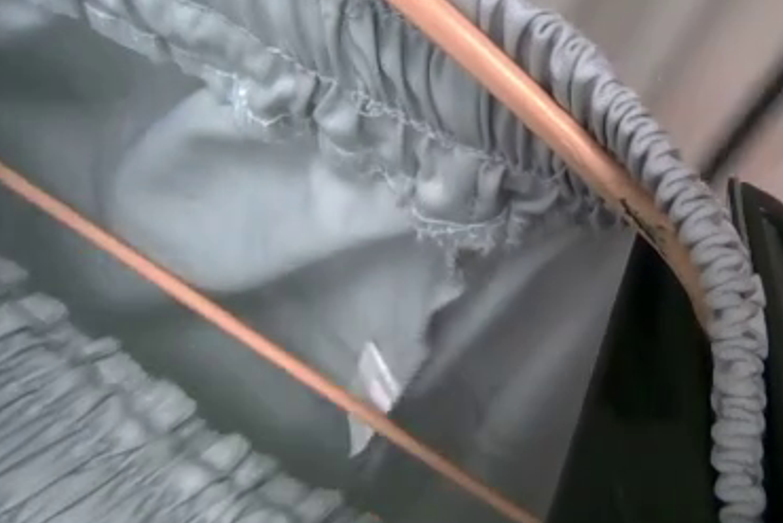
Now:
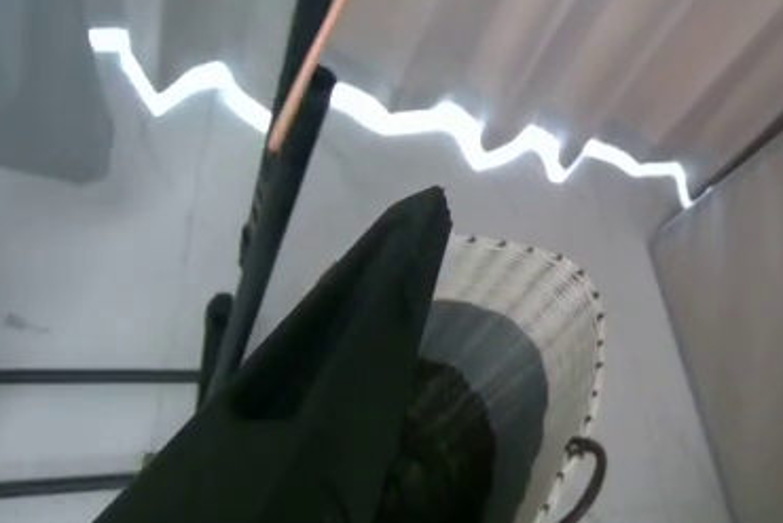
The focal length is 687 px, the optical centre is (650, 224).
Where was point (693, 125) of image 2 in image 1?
out of view
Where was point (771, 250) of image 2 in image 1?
out of view
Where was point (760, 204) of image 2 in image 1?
out of view
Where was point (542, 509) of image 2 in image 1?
out of view
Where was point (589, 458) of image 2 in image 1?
out of view
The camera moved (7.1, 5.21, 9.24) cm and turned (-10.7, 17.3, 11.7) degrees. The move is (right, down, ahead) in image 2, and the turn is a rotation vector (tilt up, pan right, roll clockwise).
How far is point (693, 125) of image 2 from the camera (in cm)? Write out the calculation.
Same point in image 1: out of view, so can't triangulate
Depth by eye ≈ 165.3 cm
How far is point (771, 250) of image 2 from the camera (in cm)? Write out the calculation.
Same point in image 1: out of view, so can't triangulate
Depth by eye ≈ 138.7 cm
